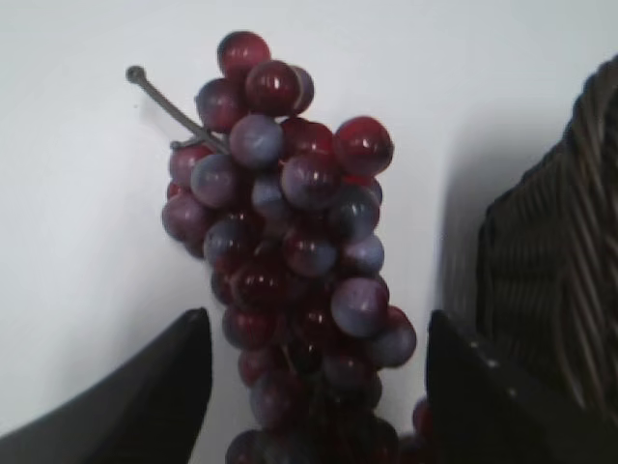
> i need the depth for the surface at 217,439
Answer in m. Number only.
0.202
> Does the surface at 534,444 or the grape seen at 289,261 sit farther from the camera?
grape seen at 289,261
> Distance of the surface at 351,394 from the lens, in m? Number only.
0.156
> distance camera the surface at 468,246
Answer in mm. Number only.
235
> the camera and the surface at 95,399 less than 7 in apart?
Yep.
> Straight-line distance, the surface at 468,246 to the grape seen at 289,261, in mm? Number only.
119
